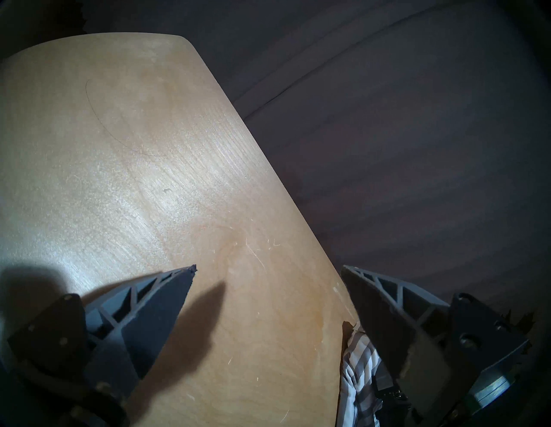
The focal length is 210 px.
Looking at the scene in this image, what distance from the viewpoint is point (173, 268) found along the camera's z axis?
0.157 meters

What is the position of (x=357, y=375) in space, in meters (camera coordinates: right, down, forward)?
(0.141, 0.271, 0.306)

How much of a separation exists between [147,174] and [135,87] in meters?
0.093

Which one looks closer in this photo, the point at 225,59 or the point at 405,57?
the point at 405,57

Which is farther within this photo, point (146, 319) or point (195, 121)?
point (195, 121)

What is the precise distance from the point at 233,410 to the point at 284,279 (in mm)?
151

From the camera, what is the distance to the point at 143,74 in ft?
0.615

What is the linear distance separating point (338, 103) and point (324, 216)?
491 mm

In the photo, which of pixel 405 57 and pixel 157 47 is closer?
pixel 157 47

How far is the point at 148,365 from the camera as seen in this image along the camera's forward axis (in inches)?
2.74

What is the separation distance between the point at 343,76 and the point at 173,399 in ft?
2.835

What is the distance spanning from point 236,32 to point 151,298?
3.004 ft

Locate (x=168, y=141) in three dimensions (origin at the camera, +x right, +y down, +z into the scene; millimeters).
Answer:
(-99, -68, 192)

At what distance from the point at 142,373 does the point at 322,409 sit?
0.295m

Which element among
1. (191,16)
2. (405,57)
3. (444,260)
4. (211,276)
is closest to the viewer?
(211,276)

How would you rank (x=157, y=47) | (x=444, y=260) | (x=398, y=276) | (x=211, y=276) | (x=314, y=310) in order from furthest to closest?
1. (x=398, y=276)
2. (x=444, y=260)
3. (x=314, y=310)
4. (x=157, y=47)
5. (x=211, y=276)

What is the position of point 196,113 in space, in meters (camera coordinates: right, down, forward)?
(-0.089, -0.116, 0.237)

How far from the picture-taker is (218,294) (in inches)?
7.12

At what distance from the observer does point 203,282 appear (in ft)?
0.571

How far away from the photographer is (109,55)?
157 mm

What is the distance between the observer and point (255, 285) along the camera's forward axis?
22.3 cm

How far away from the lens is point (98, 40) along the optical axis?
5.77 inches

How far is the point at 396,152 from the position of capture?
2.419 feet
